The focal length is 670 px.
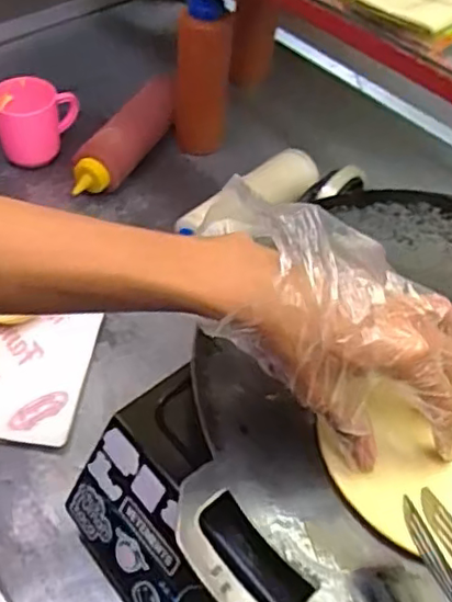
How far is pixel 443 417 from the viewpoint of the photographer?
381 millimetres

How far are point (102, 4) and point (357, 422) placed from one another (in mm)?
851

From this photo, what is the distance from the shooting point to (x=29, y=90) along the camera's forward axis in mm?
752

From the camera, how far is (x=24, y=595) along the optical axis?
49.3 centimetres

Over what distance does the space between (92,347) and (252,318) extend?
322 millimetres

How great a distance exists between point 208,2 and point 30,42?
0.391 meters

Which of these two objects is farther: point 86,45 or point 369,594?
point 86,45

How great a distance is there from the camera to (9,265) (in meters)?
0.308

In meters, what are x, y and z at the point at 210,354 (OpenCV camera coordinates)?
(-0.011, 0.035, 0.450)

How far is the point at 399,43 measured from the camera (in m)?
0.501

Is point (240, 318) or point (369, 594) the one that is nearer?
point (240, 318)

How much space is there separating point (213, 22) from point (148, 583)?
54.3 centimetres

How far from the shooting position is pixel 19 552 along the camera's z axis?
515 millimetres

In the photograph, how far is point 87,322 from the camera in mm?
630

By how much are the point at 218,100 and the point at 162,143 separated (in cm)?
9.1

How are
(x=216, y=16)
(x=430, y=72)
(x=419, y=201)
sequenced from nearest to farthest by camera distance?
(x=430, y=72) < (x=419, y=201) < (x=216, y=16)

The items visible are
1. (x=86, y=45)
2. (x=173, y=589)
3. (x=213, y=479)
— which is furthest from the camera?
(x=86, y=45)

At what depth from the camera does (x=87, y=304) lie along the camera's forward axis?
0.335 meters

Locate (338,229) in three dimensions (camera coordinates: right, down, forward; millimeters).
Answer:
(63, -40, 375)

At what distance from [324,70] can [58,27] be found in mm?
406

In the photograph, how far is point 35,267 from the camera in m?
0.310

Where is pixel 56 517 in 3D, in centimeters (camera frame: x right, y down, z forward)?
(-13.3, 16.9, 52.9)

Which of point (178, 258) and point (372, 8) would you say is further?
point (372, 8)
